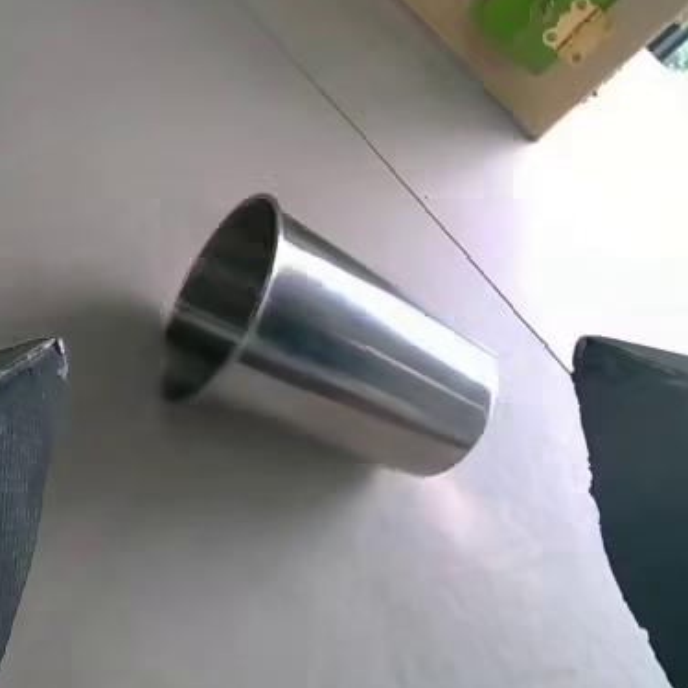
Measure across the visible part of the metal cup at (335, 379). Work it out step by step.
Physical size ≈ 9.2 cm
Edges: (187, 273), (454, 464)
Size in pixels = sqrt((454 - 187)^2 + (464 - 273)^2) = 328 px
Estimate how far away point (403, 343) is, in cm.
18.3
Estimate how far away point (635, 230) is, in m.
0.37
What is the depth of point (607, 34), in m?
0.33
